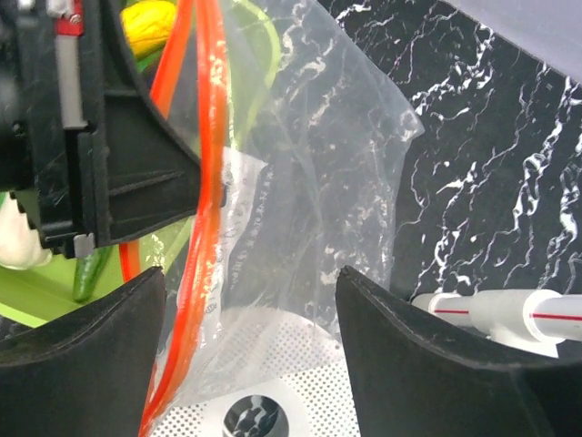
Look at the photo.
* **shallower of the spot at <380, 306> and the spot at <336, 85>:** spot at <380, 306>
* **depth margin the spot at <425, 75> over the spot at <551, 330> (centimetres):** 24
* **farther from camera (the spot at <459, 81> vs the spot at <145, 135>):** spot at <459, 81>
* **viewer distance to the spot at <519, 282> (centimetres):** 46
